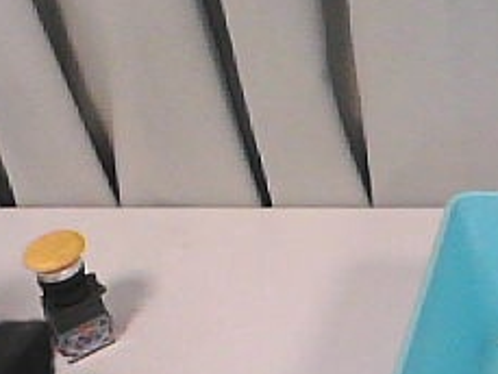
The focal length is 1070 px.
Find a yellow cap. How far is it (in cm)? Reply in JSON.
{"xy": [48, 253], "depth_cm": 66.6}
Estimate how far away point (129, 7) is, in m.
0.715
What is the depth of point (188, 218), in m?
0.808
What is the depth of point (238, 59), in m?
0.726
